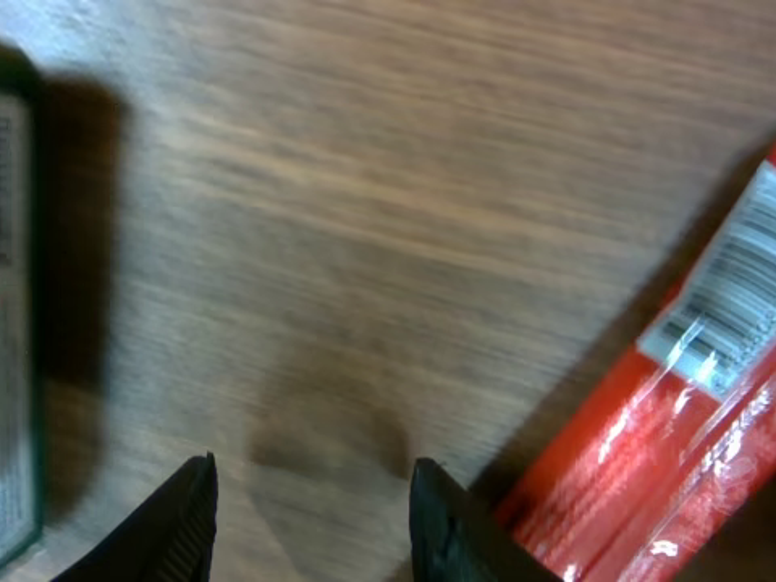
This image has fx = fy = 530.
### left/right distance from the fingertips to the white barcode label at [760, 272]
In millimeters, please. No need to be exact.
Right: 68 mm

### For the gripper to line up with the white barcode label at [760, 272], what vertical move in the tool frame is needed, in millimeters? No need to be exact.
Up: 41 mm

